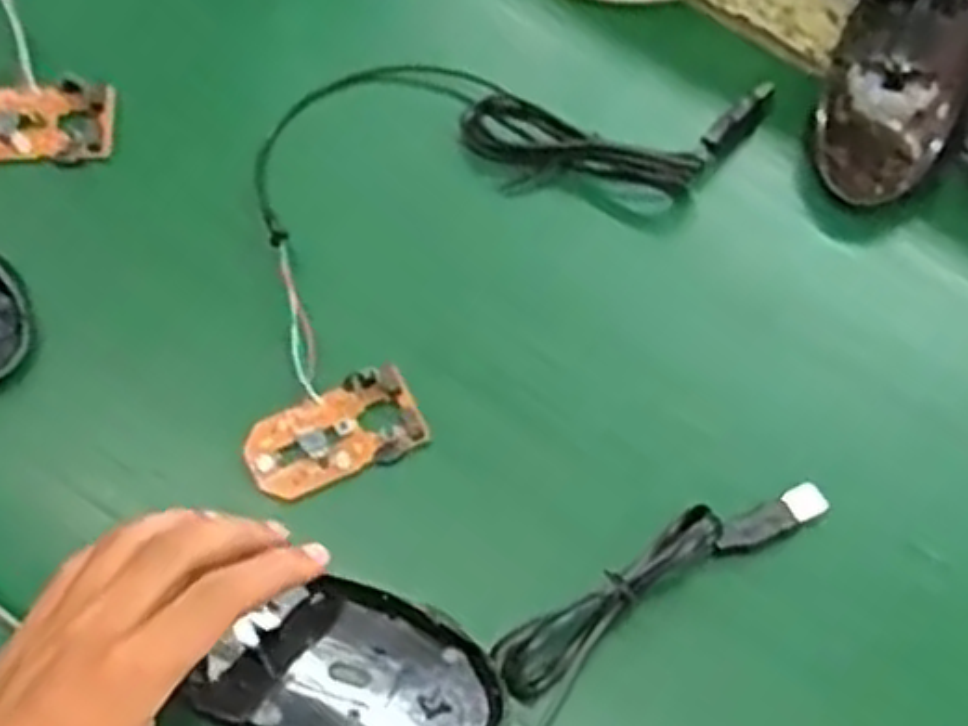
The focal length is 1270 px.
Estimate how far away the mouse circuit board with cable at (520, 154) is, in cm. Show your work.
Endpoints: (333, 483), (761, 85)
True size ~ 24.7 cm
Size in the image = sqrt((761 - 333)**2 + (483 - 85)**2) = 584 px
Distance from the camera = focal length * true size / size in the image = 1270 * 24.7 / 584 = 53.7 cm
